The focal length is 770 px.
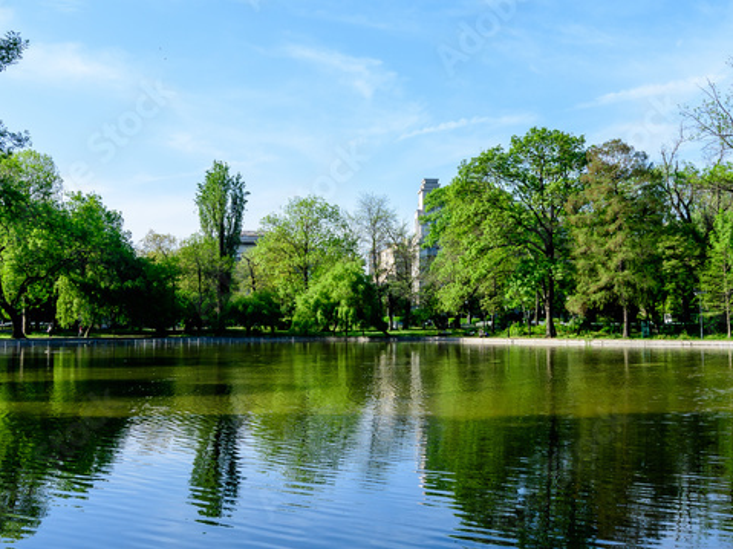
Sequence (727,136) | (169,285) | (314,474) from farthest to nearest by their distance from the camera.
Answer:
(169,285)
(727,136)
(314,474)

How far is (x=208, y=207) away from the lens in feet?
219

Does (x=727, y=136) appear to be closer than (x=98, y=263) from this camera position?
Yes

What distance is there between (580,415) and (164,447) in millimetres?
8492

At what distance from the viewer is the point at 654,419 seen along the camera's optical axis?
51.1 ft

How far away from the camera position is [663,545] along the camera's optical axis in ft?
24.9

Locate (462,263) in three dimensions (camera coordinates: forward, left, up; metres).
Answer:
(54.22, -6.93, 0.81)

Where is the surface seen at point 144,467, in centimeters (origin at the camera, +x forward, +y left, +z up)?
(1235, 338, -295)

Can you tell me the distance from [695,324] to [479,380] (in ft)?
115

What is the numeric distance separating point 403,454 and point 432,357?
2738 cm

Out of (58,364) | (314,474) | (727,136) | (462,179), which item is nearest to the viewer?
(314,474)

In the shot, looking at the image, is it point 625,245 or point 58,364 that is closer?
point 58,364

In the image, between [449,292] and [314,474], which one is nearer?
[314,474]

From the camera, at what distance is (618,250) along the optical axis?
46144 mm

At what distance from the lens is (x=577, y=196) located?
4934 cm

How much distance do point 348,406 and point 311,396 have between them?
237cm

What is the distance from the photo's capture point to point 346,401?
20.4m

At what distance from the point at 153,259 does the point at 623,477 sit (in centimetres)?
6361

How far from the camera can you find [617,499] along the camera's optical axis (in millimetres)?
9359

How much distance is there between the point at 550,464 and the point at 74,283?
49561 millimetres

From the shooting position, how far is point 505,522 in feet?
28.5

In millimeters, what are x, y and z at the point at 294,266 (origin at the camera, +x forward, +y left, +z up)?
(75719, 6821, 852)

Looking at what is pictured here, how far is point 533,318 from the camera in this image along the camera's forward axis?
65.8 m
